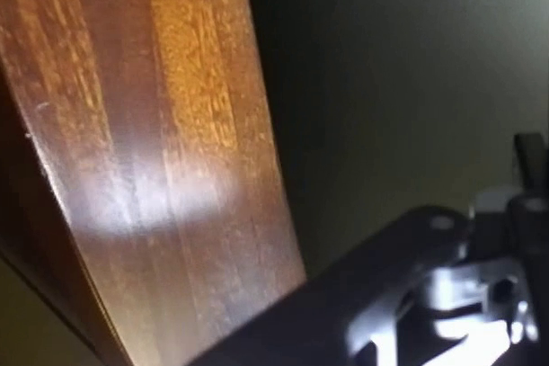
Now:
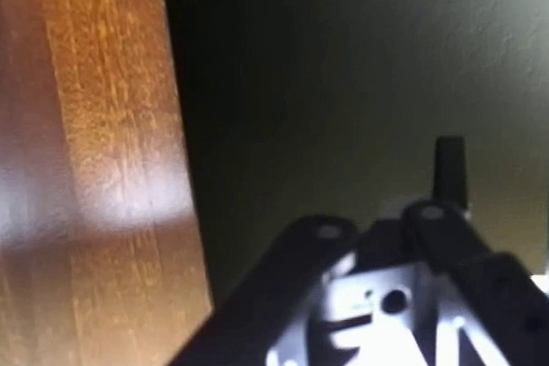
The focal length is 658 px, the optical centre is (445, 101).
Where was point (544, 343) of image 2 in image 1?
on the gripper
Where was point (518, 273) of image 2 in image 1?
on the gripper
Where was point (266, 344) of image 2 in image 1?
on the gripper
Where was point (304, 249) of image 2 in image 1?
on the gripper
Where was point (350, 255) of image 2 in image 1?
on the gripper
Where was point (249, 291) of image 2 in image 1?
on the gripper
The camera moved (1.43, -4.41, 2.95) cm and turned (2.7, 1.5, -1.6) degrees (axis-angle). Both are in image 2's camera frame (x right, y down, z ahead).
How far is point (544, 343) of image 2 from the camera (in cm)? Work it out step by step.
Same point in image 1: it moves with the camera, so can't triangulate
Estimated depth ≈ 8.3 cm
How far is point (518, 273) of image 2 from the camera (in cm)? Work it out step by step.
Same point in image 1: it moves with the camera, so can't triangulate
Estimated depth ≈ 9.9 cm
